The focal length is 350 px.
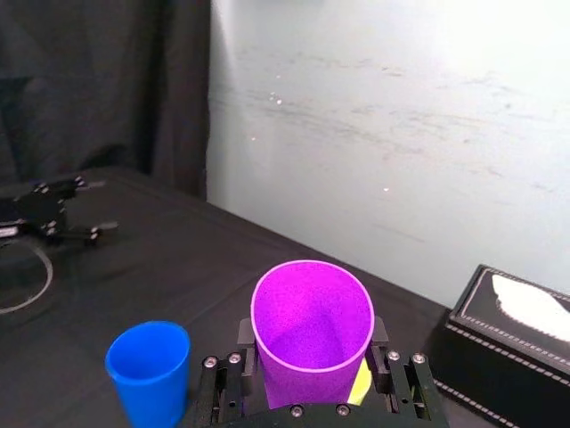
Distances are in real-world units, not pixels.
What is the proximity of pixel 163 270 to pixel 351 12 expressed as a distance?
60.4 centimetres

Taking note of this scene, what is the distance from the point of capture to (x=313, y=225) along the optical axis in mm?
926

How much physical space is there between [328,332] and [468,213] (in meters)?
0.581

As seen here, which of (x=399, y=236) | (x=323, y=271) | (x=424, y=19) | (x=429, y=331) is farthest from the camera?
(x=399, y=236)

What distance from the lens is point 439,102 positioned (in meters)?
0.644

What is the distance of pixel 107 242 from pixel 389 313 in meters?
0.454

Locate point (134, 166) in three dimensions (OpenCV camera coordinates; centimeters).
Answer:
(-40.2, -13.9, 90.8)

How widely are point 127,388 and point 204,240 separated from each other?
355 millimetres

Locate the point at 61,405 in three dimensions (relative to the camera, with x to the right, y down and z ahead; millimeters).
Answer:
(-211, 172, 322)

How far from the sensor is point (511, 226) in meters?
0.633

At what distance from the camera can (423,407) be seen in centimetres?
13.7

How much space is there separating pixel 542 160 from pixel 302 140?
0.491 metres

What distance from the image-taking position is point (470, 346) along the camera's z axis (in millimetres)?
324

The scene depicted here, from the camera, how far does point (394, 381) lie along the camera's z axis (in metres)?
0.146

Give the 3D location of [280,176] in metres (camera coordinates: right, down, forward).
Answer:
(-0.023, -0.115, 0.945)

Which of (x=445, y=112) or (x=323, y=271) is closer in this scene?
(x=323, y=271)

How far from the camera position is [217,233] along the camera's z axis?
2.057ft

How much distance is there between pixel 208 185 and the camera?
1146mm

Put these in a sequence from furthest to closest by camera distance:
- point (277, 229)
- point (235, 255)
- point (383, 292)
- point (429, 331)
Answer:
point (277, 229) → point (235, 255) → point (383, 292) → point (429, 331)

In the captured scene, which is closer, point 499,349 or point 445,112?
point 499,349

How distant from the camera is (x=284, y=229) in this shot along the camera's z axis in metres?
0.996

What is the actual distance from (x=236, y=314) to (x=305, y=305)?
0.901 ft

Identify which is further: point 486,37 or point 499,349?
point 486,37
